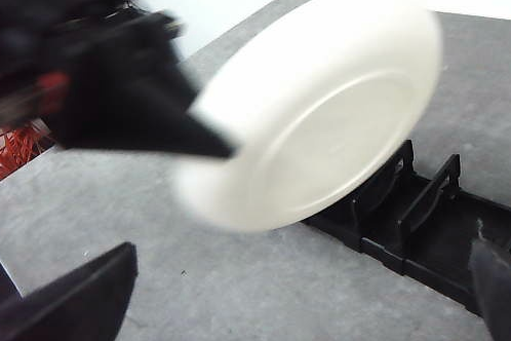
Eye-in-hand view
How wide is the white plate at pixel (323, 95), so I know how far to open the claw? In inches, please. 7.1
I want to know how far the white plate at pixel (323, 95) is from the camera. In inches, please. 10.0
